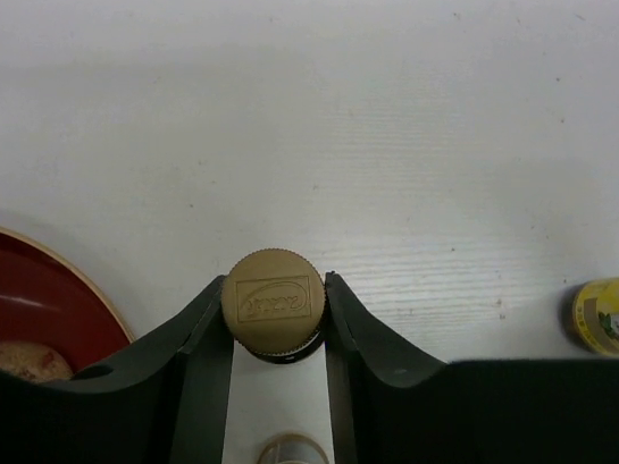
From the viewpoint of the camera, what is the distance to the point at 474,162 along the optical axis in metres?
0.295

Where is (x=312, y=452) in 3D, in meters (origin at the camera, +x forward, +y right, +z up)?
(0.232, 0.002, -0.114)

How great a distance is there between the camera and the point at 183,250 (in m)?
0.272

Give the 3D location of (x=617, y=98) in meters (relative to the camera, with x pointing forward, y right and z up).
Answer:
(0.312, 0.213, 0.093)

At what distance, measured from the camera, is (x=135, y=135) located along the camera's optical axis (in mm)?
290

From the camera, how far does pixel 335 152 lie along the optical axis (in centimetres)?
29.3

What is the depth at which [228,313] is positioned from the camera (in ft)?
0.363

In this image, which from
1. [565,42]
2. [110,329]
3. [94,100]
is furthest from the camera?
[565,42]

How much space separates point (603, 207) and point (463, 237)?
9.5 centimetres

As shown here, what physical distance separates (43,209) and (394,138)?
0.756ft

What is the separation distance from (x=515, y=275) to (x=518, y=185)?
0.059 metres

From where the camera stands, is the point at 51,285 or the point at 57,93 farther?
the point at 57,93

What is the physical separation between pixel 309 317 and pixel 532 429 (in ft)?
0.271

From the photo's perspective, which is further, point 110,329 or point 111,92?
point 111,92

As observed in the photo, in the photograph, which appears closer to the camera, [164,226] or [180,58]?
[164,226]

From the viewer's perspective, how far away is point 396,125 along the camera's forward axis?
30.0 cm

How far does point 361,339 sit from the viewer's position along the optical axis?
9.0cm

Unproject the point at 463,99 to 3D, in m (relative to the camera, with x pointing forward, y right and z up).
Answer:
(0.307, 0.105, 0.091)

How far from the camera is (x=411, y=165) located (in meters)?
0.293

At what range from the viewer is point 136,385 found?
6.2 cm

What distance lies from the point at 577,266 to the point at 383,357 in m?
0.252

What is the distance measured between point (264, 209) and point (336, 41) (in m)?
0.134

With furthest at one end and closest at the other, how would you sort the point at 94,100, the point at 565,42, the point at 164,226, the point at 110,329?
the point at 565,42
the point at 94,100
the point at 164,226
the point at 110,329
